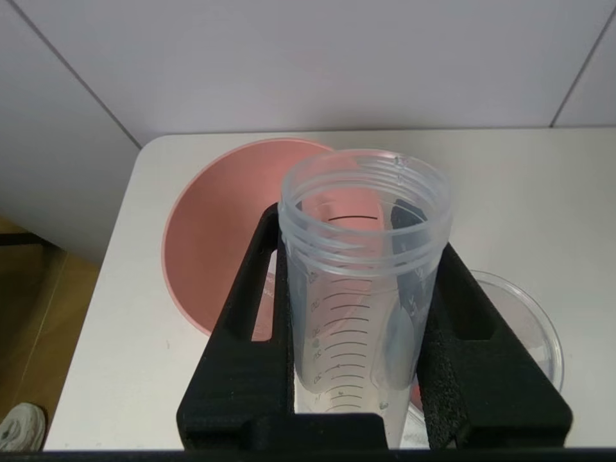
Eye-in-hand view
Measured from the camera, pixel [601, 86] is 30.8cm away.
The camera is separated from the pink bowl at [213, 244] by 32.2cm.
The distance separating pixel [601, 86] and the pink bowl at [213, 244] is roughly 32.0cm.
